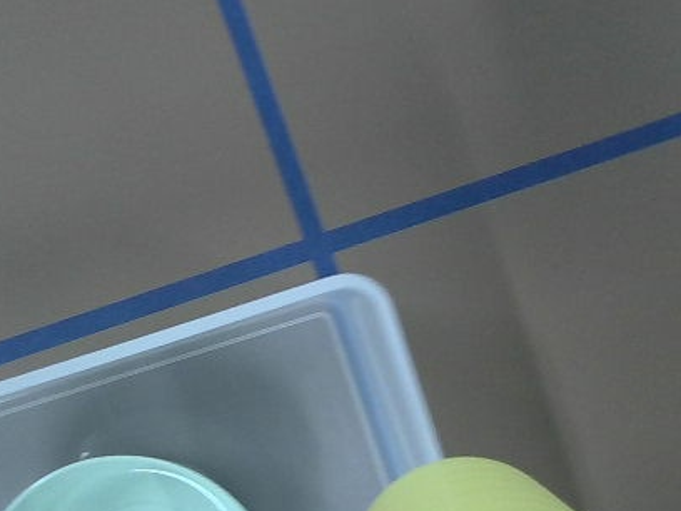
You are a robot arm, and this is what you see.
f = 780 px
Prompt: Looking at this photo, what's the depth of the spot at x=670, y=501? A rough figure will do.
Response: Looks like 36 cm.

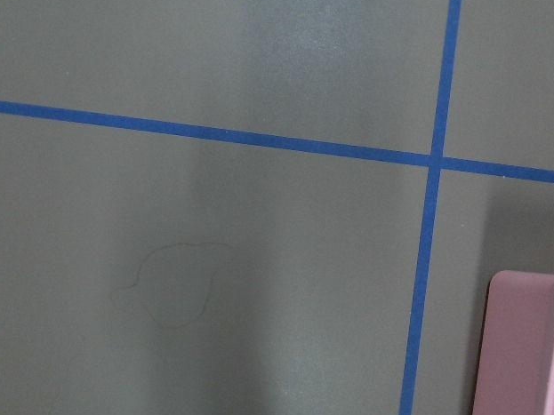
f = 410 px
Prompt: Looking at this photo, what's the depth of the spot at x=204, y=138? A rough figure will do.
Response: Looks like 34 cm.

